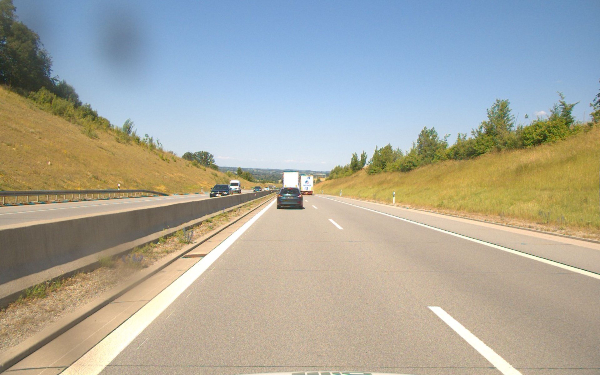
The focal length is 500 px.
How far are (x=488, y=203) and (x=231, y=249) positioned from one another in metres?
20.6

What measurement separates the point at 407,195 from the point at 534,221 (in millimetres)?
28570

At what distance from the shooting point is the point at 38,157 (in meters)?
49.4

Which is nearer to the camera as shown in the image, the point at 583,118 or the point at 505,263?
the point at 505,263

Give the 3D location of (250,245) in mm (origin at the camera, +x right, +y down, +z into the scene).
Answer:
(-1423, 1510, 13155)

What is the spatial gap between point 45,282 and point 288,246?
6.92m

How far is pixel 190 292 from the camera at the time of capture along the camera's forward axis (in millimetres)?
7175

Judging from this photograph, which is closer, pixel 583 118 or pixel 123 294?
pixel 123 294

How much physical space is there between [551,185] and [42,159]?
1765 inches

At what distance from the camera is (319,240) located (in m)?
14.5

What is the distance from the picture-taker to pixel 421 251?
1228cm

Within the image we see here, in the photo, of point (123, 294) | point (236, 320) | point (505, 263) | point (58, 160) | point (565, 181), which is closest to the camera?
point (236, 320)

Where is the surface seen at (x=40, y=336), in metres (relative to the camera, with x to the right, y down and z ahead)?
(-2.65, 1.45, 5.06)

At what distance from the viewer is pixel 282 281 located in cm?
821

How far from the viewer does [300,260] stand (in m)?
10.6

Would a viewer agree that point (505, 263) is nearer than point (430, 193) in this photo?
Yes

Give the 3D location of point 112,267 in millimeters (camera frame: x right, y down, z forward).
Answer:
(-3386, 1396, 8853)

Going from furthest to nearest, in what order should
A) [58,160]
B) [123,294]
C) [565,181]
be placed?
1. [58,160]
2. [565,181]
3. [123,294]

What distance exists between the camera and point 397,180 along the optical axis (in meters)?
70.4

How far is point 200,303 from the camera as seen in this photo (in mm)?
6652

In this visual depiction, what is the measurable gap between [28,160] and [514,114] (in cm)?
4662

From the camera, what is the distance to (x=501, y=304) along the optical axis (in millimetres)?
6678

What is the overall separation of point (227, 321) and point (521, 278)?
5426mm
